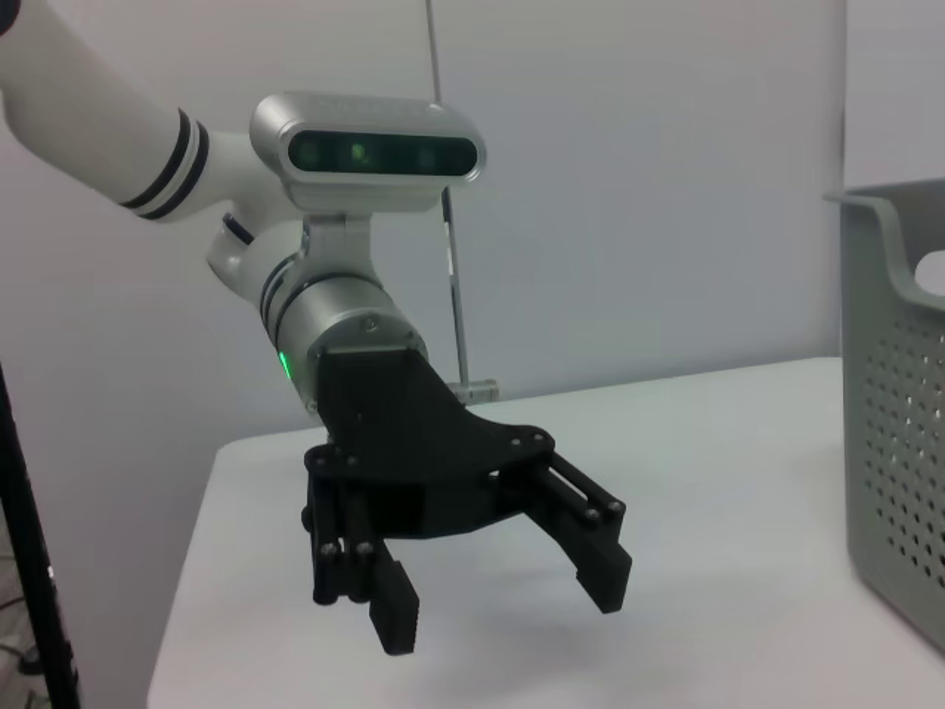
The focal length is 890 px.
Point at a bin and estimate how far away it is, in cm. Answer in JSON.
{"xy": [901, 430], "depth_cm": 40.4}
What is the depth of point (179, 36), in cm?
74.7
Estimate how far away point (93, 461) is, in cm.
83.1
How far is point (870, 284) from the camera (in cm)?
40.8
